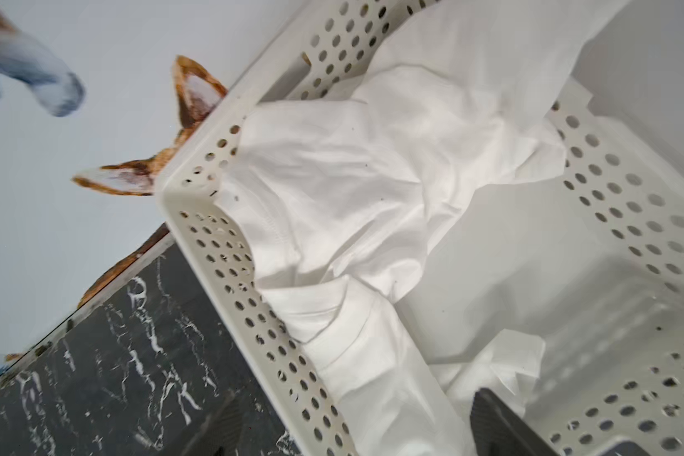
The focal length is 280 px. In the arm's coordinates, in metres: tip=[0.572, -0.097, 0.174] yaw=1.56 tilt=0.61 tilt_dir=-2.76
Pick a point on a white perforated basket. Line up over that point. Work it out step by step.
White perforated basket: at (237, 259)
Where the gripper would land: (399, 331)
Error right in the image ≈ -0.142 m
Error up in the image ≈ 0.051 m
Image right, in the arm's axes = (cos(yaw), sin(yaw)) = (cos(1.56), sin(1.56)) = (0.011, 1.000)
Image up, in the arm's axes = (-sin(yaw), cos(yaw)) = (-1.000, 0.011)
Move = error right * image right + error up * image up = -0.142 * (0.011, 1.000) + 0.051 * (-1.000, 0.011) = (-0.053, -0.141) m
Goal = tip + move = (0.572, -0.097) + (-0.053, -0.141) = (0.519, -0.238) m
Distance to move = sqrt((-0.053)^2 + (-0.141)^2) = 0.151 m
Lined up to begin with (within 0.02 m)? 0.151 >= 0.02, so no
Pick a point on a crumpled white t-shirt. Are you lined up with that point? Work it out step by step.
Crumpled white t-shirt: at (358, 186)
Where the gripper would land: (399, 331)
Error right in the image ≈ -0.029 m
Error up in the image ≈ 0.104 m
Image right, in the arm's axes = (cos(yaw), sin(yaw)) = (cos(1.56), sin(1.56)) = (0.011, 1.000)
Image up, in the arm's axes = (-sin(yaw), cos(yaw)) = (-1.000, 0.011)
Move = error right * image right + error up * image up = -0.029 * (0.011, 1.000) + 0.104 * (-1.000, 0.011) = (-0.104, -0.028) m
Goal = tip + move = (0.572, -0.097) + (-0.104, -0.028) = (0.468, -0.125) m
Distance to move = sqrt((-0.104)^2 + (-0.028)^2) = 0.108 m
Lined up (within 0.02 m)? 0.108 >= 0.02, so no
